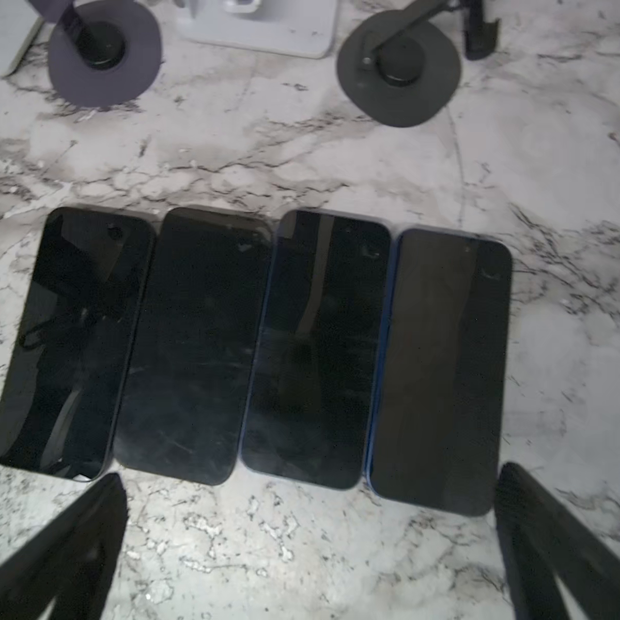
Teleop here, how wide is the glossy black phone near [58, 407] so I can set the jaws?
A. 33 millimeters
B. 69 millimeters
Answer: B.
